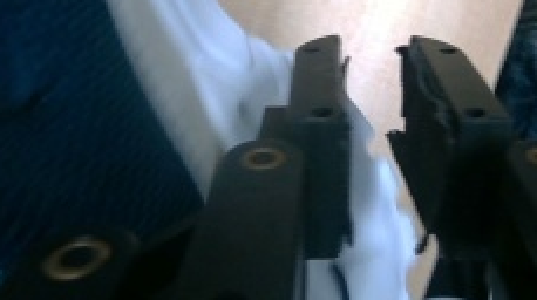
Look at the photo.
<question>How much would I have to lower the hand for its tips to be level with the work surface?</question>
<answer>2.5 inches</answer>
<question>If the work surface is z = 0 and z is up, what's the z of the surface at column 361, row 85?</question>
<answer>0.0 inches</answer>
